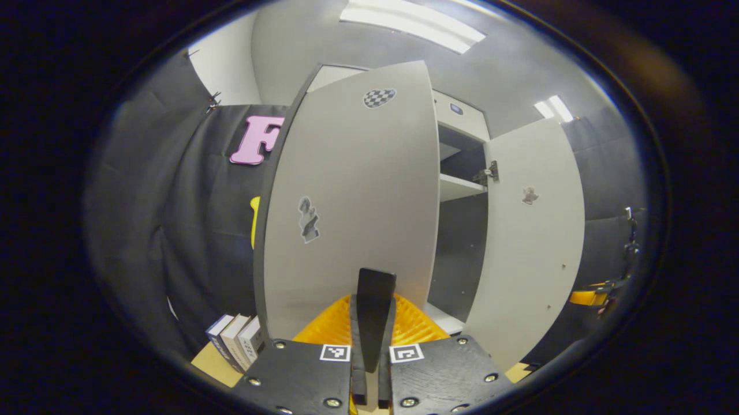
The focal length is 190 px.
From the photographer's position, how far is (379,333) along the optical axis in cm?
11.3

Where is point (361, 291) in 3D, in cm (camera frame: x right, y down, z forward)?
(-0.5, 7.1, 12.9)

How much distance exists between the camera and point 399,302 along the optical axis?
0.411 ft

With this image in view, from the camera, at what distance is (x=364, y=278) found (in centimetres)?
13.1

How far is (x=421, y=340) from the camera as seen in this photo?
7.6 cm

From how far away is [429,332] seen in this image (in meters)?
0.081

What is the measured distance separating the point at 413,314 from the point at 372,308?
0.034 m

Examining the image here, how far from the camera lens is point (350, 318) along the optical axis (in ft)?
0.340

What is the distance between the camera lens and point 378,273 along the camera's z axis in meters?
0.129

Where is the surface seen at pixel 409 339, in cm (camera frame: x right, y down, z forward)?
(2.3, 8.3, 7.8)

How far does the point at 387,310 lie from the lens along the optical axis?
0.387ft
